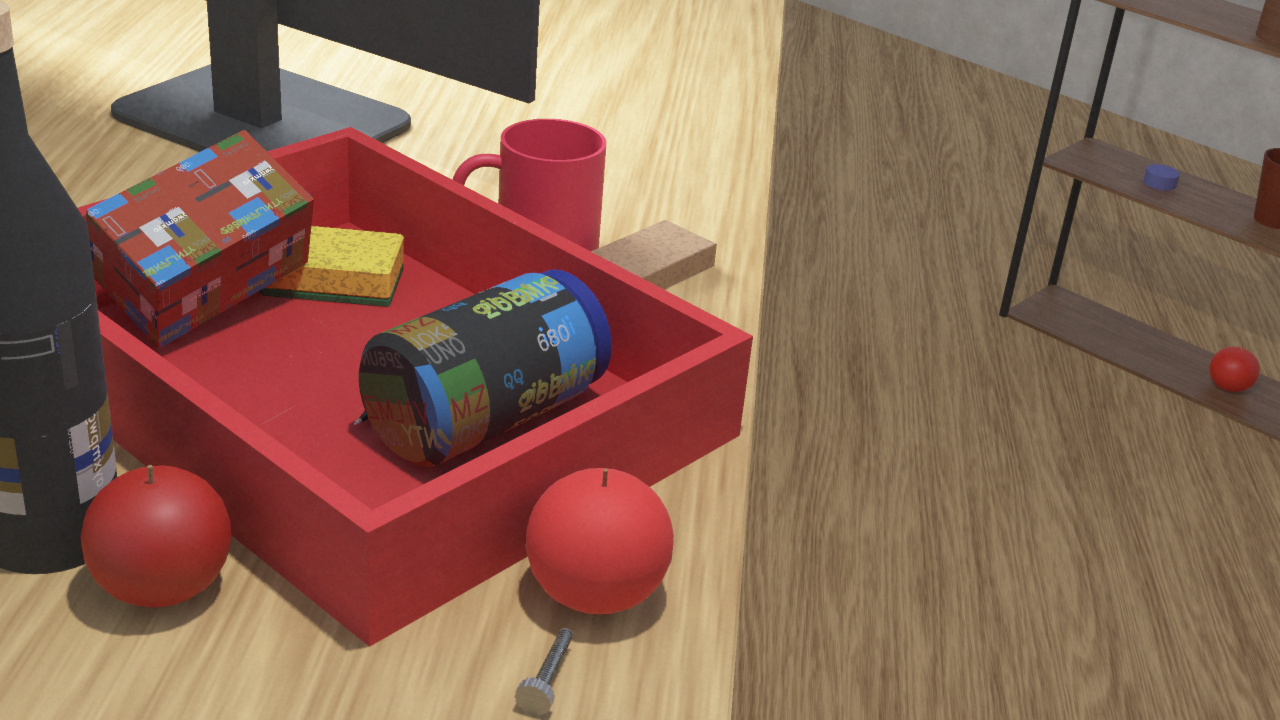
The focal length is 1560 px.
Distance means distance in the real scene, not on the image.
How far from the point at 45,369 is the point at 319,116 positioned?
0.622m

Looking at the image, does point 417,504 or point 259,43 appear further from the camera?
point 259,43

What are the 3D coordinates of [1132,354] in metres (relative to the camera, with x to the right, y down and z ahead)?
(0.824, -0.009, 2.608)

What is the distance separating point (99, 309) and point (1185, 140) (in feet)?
9.516

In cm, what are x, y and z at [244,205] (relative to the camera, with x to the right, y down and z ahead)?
(-25.9, -10.1, 101.9)

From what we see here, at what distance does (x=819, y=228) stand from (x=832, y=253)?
100mm

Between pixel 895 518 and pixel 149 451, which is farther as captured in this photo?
pixel 895 518

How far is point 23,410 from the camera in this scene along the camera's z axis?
784 mm

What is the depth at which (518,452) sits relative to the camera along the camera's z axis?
840 mm

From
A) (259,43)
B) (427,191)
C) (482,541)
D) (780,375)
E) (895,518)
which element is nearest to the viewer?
(482,541)

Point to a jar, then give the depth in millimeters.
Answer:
(483,365), 915 millimeters

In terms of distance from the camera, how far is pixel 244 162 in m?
1.039

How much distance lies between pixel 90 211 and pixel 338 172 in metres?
0.231

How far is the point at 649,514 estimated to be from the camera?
32.23 inches

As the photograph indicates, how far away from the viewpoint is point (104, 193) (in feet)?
4.020

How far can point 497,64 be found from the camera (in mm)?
1201

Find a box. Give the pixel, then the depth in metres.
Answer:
[661, 253], 1.170 metres

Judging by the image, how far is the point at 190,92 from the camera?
138.3 cm

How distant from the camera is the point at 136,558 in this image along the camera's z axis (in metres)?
0.782
